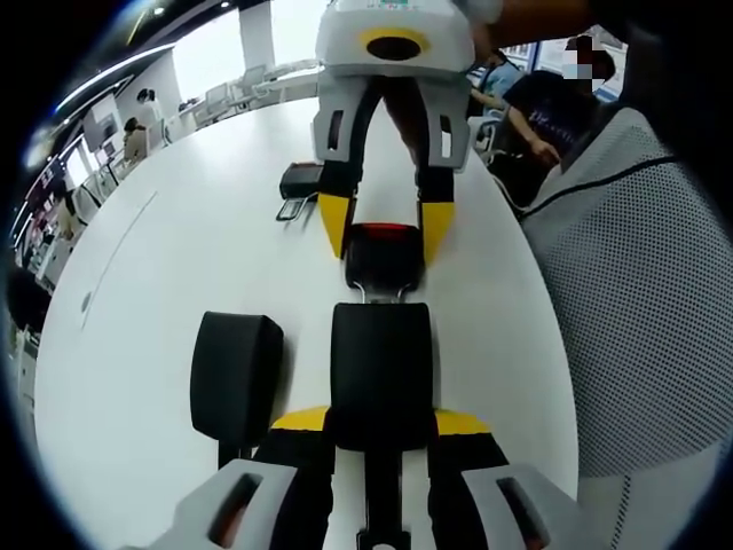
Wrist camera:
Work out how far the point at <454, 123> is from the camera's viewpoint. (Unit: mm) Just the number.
119
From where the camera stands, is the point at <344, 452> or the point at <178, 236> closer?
point at <344, 452>
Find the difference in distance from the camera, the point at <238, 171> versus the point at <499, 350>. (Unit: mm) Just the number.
124
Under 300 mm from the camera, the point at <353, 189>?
Yes.
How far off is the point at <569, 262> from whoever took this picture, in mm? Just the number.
168
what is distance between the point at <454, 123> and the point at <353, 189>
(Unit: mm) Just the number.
81
